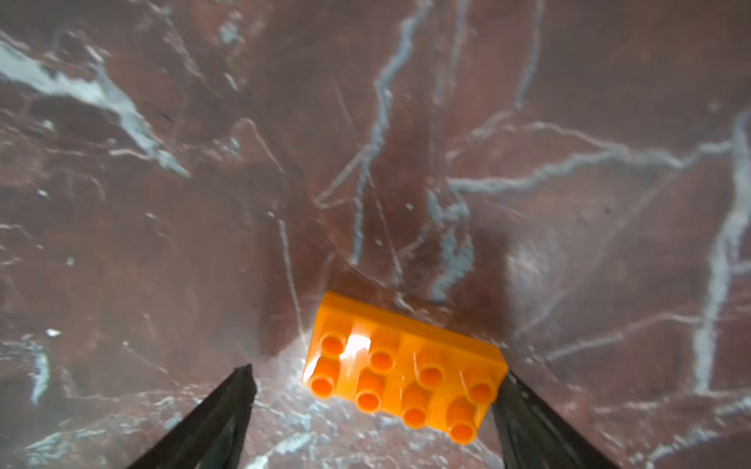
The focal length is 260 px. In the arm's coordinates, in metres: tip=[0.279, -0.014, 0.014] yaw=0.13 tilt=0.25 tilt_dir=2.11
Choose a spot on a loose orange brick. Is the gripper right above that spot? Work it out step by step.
Loose orange brick: at (402, 373)
Going straight down, the gripper lands at: (370, 380)
Offset right in the image ≈ 0.011 m
Offset up in the image ≈ 0.010 m
Image right, in the arm's axes = (cos(yaw), sin(yaw)) = (cos(0.13), sin(0.13)) = (0.992, 0.130)
Image up, in the arm's axes = (-sin(yaw), cos(yaw)) = (-0.130, 0.992)
Move = offset right × image right + offset up × image up = 0.011 × (0.992, 0.130) + 0.010 × (-0.130, 0.992) = (0.010, 0.011) m
Target = tip + move = (0.279, -0.014) + (0.010, 0.011) = (0.289, -0.003) m
Distance to move = √(0.010² + 0.011²) = 0.015 m
Lined up (within 0.02 m)? 0.015 < 0.02, so yes
